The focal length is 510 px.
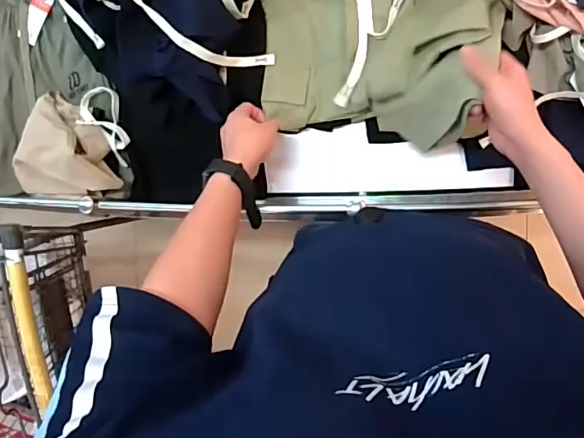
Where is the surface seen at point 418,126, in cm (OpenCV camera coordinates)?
(16.2, -11.5, 62.1)

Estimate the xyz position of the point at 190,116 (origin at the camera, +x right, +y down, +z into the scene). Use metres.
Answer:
(-0.141, -0.139, 0.677)

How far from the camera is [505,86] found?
0.472m

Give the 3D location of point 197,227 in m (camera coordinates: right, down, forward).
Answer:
(-0.097, 0.011, 0.514)

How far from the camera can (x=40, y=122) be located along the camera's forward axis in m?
0.713

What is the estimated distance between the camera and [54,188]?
761 mm

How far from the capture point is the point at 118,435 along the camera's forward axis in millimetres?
260

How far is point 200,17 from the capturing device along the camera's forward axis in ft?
1.953

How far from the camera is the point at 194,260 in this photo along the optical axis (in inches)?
19.28

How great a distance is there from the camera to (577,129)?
0.649m

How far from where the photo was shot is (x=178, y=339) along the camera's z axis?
1.375ft

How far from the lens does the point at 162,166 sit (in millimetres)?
711
